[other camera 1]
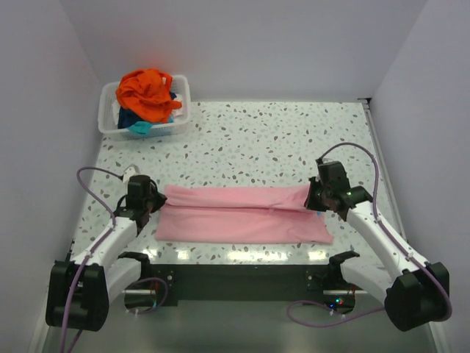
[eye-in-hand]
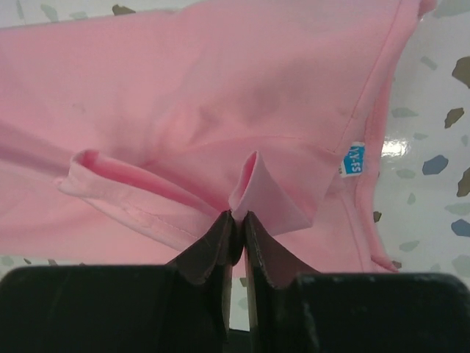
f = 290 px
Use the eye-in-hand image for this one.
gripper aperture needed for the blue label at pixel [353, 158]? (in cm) Around 1.3 cm
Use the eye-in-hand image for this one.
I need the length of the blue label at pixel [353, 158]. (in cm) Around 2.3 cm
